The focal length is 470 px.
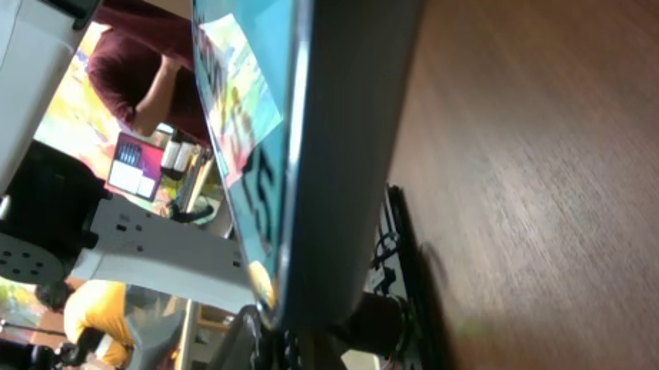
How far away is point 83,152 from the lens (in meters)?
2.880

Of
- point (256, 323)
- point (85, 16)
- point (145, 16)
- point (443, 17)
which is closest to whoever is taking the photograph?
point (256, 323)

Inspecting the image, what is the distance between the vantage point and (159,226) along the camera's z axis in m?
0.382

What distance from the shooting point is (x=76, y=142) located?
9.295ft

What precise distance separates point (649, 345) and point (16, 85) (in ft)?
1.373

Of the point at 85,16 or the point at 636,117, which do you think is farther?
the point at 636,117

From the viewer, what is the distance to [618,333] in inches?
13.58

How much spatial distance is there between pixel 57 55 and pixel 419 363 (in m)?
0.414

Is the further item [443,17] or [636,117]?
[443,17]

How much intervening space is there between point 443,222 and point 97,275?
0.364 m

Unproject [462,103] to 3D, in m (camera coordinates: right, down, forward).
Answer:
(0.158, -0.098, 0.571)

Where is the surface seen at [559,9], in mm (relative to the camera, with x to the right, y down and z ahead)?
(225, -174, 472)

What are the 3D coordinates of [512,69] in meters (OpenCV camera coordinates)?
(0.192, -0.123, 0.508)

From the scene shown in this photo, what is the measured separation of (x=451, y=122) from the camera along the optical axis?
58.1cm

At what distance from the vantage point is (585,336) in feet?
1.195

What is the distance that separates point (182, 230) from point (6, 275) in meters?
0.137

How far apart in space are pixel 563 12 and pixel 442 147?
19.1 centimetres

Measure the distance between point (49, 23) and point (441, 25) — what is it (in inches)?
22.04

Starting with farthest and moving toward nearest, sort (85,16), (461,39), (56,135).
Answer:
(56,135)
(461,39)
(85,16)

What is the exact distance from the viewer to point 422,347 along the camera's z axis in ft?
1.593

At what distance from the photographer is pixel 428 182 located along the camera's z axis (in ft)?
1.936

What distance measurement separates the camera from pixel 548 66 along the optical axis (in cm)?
46.5
